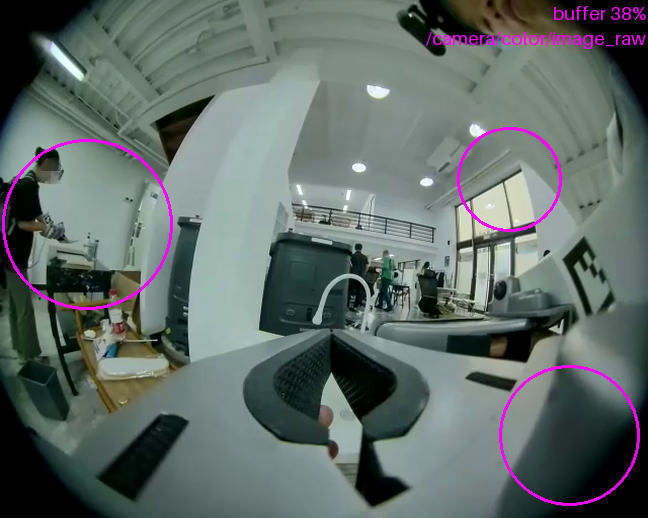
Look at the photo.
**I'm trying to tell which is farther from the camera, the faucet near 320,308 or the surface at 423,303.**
the surface at 423,303

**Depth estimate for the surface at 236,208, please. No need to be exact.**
0.5 meters

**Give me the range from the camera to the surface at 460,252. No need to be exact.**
4.9 meters

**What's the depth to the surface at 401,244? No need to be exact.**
6.0 meters

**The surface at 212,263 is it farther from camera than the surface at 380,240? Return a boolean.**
false

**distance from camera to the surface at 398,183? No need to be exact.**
5.6 meters

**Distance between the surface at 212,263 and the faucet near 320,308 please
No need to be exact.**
0.4 meters

